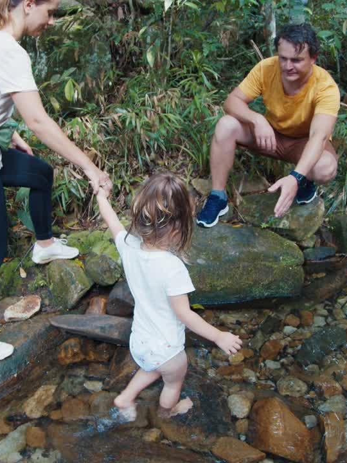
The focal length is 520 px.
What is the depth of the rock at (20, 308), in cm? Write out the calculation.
Edge pixels: (3, 315), (41, 302)
Real span ≈ 25.4 cm
Span in pixels = sqrt((41 - 3)^2 + (315 - 302)^2) = 40 px
Depth = focal length * real span / span in pixels = 520 * 25.4 / 40 = 330.2 cm
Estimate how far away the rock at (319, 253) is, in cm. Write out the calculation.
Edge pixels: (303, 255), (336, 252)
Real span ≈ 24.6 cm
Span in pixels = sqrt((336 - 303)^2 + (255 - 252)^2) = 33 px
Depth = focal length * real span / span in pixels = 520 * 24.6 / 33 = 387.6 cm
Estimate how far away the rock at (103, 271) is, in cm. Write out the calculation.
Edge pixels: (84, 269), (122, 269)
Real span ≈ 24.7 cm
Span in pixels = 122 - 84 = 38 px
Depth = focal length * real span / span in pixels = 520 * 24.7 / 38 = 338.0 cm
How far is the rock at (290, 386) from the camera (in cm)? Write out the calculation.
Edge pixels: (276, 384), (308, 388)
Real span ≈ 17.3 cm
Span in pixels = sqrt((308 - 276)^2 + (388 - 384)^2) = 32 px
Depth = focal length * real span / span in pixels = 520 * 17.3 / 32 = 281.1 cm
